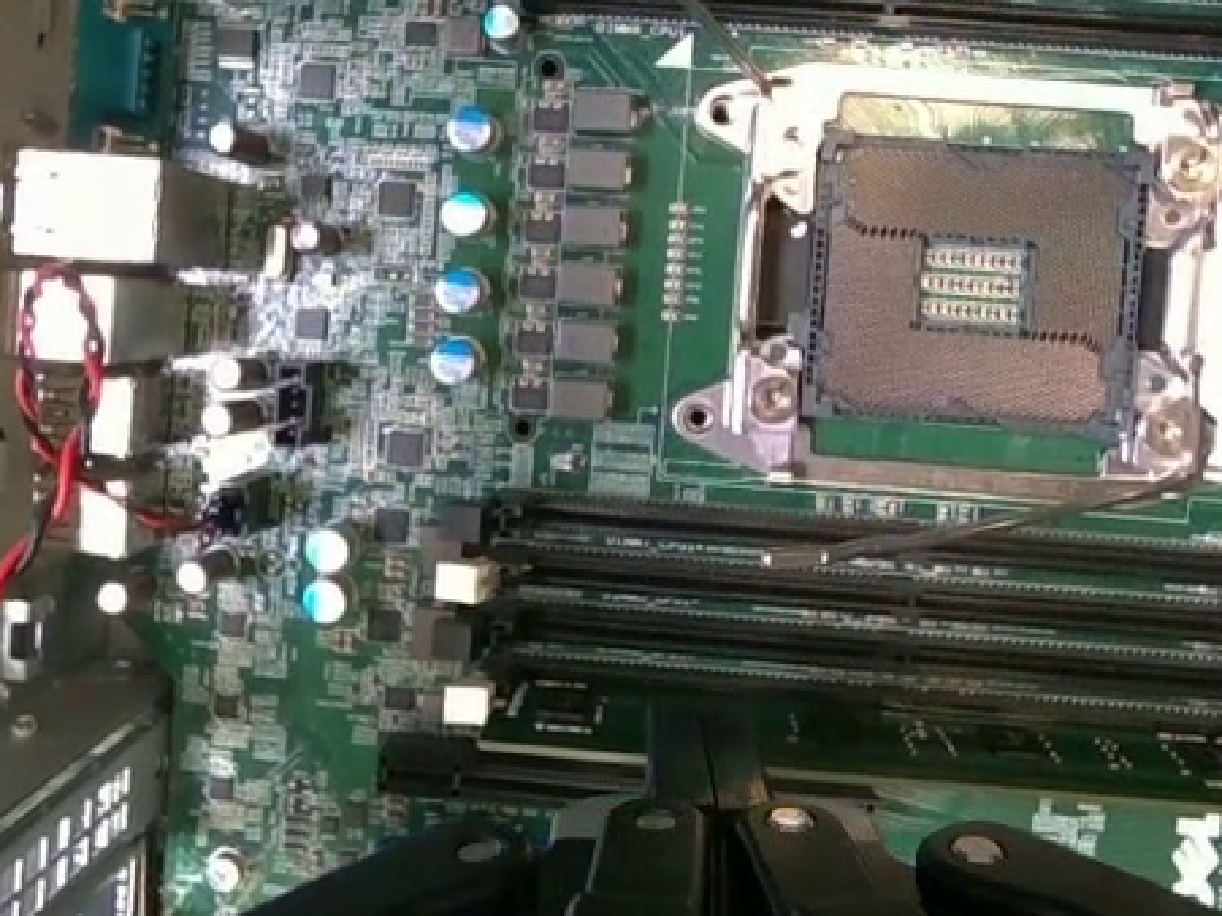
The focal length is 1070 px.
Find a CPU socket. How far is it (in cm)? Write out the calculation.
Pixel: (1009, 253)
Opposite edges: (970, 492), (996, 81)
Apparent size = √((996 - 970)² + (492 - 81)²) = 412 px
True size ≈ 7.5 cm
Depth = focal length × true size / apparent size = 1070 × 7.5 / 412 = 19.5 cm
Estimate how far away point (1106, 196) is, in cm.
19.1
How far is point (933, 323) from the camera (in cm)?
19.4
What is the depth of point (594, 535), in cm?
19.7
